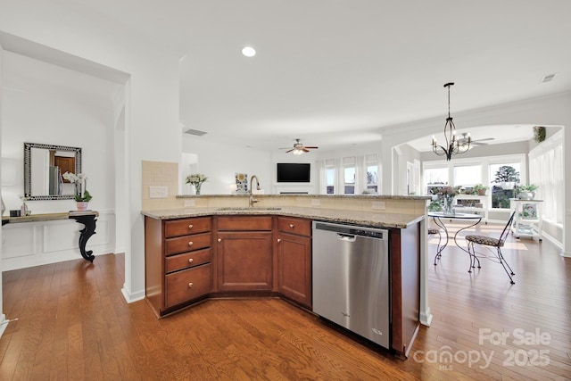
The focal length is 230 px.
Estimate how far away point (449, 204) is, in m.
4.145
